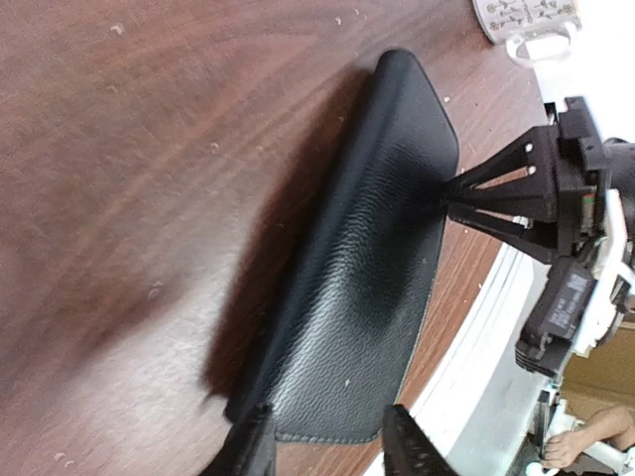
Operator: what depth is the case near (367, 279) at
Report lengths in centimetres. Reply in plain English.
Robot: Looking through the camera, the case near (367, 279) is about 16.9cm away.
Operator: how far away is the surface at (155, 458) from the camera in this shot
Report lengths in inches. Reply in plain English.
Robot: In camera coordinates, the surface at (155, 458) has a depth of 4.9in.
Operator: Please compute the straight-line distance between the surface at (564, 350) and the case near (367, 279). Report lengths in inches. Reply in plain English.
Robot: The segment joining the surface at (564, 350) and the case near (367, 279) has a length of 4.0in.
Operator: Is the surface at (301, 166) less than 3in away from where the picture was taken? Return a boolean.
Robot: False
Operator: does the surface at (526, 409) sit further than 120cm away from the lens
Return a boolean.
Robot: False
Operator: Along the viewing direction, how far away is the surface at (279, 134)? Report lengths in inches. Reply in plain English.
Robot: The depth of the surface at (279, 134) is 6.2in.
